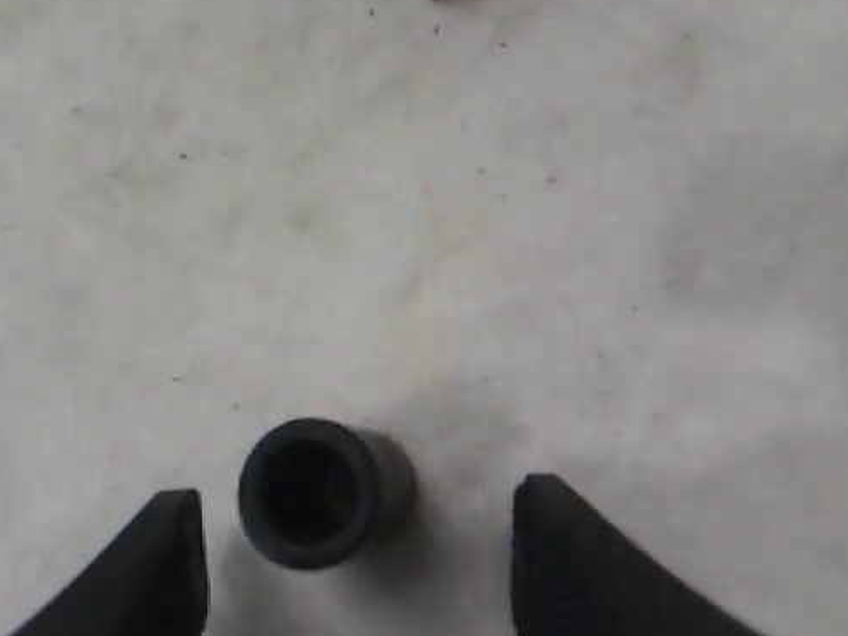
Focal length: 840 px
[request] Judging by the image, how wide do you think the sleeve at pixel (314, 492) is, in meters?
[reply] 0.019 meters
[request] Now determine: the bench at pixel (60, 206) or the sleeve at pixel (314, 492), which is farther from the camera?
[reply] the bench
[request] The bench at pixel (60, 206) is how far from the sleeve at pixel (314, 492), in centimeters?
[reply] 7.1 centimeters
